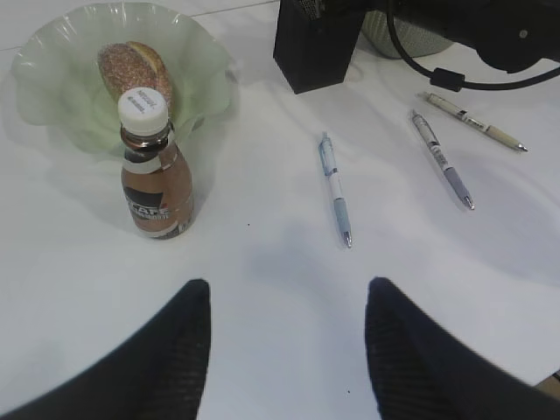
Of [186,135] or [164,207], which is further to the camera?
[186,135]

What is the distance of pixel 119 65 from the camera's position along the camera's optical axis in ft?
1.465

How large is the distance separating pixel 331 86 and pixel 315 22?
0.114 metres

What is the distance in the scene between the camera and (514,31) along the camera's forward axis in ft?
0.986

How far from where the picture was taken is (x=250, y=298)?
1.315 feet

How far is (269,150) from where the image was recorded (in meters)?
0.493

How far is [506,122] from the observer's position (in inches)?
22.31

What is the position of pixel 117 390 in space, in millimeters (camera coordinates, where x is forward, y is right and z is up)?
(69, -26, -31)

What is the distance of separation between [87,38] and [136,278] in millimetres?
287

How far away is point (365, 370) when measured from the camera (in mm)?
381

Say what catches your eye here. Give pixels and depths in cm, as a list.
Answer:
- bottle (153, 175): 33.4 cm
- plate (52, 79): 46.9 cm
- pens (334, 187): 46.6 cm

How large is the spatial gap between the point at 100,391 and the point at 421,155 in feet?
1.633

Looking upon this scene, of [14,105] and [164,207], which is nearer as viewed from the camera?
[164,207]

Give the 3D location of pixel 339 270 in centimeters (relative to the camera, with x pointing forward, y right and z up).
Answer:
(42.7, 5.8, -7.4)

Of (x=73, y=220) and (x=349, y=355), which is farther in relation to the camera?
(x=73, y=220)

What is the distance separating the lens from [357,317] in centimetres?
40.5

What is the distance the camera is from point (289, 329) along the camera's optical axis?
0.391 meters

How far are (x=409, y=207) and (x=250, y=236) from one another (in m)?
0.180
